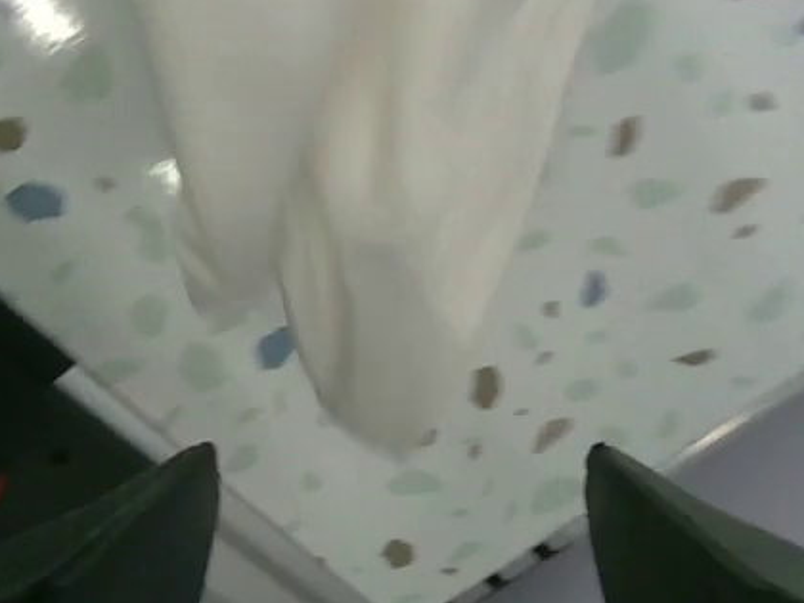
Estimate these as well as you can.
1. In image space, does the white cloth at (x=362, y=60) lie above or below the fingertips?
above
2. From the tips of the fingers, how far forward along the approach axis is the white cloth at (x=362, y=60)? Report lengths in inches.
approximately 4.5 inches
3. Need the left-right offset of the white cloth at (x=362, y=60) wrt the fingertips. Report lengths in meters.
0.010 meters to the left
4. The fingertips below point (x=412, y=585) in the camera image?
no
